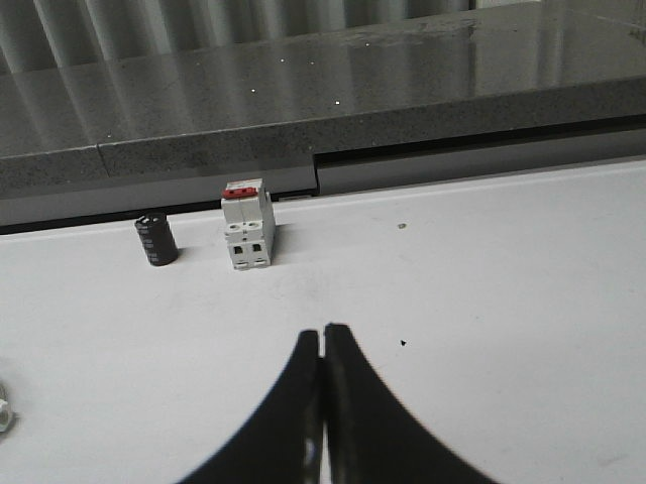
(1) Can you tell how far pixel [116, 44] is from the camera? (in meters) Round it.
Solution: 1.08 meters
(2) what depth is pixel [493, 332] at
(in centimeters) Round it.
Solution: 36 centimeters
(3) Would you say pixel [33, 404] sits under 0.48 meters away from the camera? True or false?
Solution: True
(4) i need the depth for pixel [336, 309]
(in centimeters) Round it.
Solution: 40 centimeters
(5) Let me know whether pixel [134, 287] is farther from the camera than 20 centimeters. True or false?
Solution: True
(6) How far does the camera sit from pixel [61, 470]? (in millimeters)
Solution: 305 millimeters
